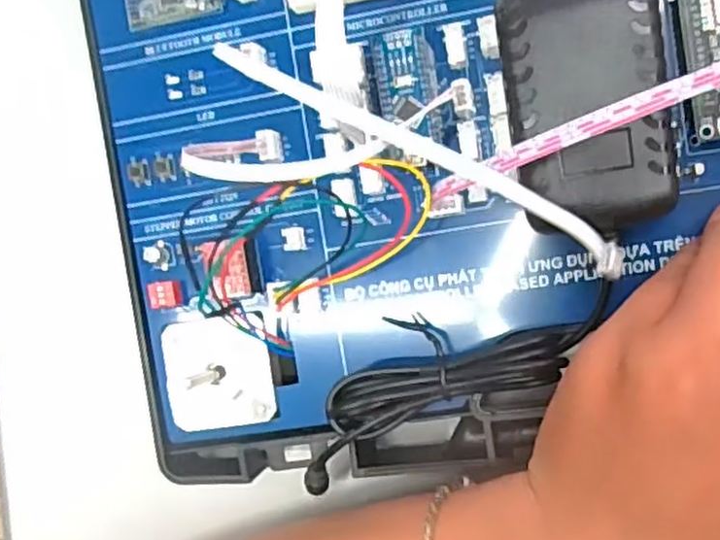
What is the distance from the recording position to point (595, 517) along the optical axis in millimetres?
183

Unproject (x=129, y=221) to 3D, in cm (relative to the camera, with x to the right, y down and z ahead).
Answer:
(-8.3, -1.7, 28.5)

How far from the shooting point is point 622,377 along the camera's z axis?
0.598 feet

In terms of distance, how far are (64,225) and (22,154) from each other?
37 mm

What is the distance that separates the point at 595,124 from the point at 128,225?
184 millimetres

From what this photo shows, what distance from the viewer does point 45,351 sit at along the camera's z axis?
368mm

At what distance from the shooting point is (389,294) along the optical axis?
264 millimetres

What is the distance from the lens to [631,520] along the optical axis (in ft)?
0.587

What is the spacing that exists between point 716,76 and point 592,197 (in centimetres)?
5.9

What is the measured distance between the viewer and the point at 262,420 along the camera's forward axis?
0.276m

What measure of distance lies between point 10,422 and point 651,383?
299 mm

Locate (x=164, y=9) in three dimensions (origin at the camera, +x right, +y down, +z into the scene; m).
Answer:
(-0.066, -0.093, 0.275)

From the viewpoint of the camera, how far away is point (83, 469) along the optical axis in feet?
1.218

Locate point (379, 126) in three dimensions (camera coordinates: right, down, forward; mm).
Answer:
(7, -38, 195)

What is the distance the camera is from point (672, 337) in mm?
178

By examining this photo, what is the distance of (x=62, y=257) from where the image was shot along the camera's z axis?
14.83 inches
